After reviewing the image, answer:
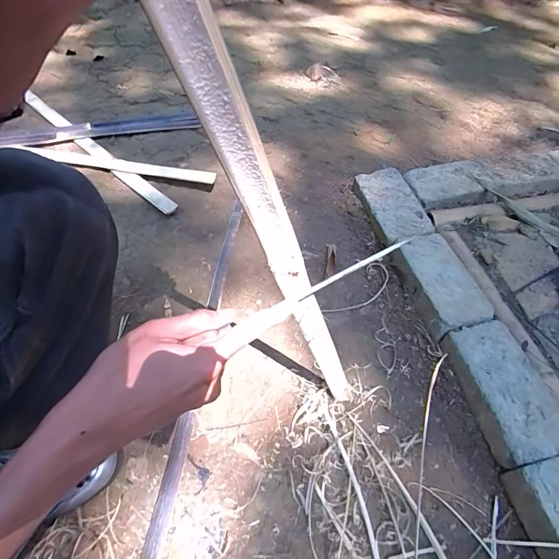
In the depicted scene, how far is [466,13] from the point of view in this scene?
1.834 m

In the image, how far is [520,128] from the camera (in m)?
1.115

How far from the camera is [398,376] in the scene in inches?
24.83

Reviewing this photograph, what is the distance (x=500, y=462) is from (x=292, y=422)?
0.313 meters

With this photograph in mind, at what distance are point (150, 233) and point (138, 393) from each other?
59.6 cm

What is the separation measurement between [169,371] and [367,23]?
2.102m

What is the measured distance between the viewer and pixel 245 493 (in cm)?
53.2

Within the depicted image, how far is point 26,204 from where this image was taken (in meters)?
0.266

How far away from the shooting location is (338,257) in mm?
767

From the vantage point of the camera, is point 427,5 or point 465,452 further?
point 427,5

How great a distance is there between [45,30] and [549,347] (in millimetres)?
760

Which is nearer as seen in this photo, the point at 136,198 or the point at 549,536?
the point at 549,536

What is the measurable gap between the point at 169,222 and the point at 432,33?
5.544 ft

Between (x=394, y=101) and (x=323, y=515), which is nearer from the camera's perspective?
(x=323, y=515)

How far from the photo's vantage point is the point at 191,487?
1.752ft

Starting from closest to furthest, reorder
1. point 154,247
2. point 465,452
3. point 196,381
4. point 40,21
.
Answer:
point 40,21, point 196,381, point 465,452, point 154,247

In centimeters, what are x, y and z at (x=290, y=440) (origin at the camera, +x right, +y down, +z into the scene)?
(1.8, 24.9, 57.3)

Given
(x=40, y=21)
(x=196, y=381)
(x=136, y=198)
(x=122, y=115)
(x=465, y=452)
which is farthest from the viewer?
(x=122, y=115)

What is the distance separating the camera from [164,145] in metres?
1.015

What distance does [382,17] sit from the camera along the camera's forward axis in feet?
5.926

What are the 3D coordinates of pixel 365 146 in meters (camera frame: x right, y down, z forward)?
(0.250, -0.389, 1.016)

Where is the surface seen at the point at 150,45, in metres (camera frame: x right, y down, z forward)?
(-0.508, -0.928, 1.421)

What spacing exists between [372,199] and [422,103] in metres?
0.671
